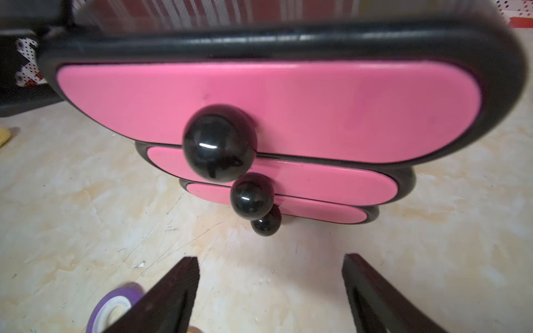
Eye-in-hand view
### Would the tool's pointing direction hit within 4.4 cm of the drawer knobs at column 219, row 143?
No.

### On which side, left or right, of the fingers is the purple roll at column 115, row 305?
Left.

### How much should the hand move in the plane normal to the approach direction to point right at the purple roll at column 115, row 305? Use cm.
Left 16.3 cm / down 12.6 cm.

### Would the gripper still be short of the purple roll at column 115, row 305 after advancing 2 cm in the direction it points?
Yes.

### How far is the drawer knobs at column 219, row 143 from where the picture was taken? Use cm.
7.1 cm.

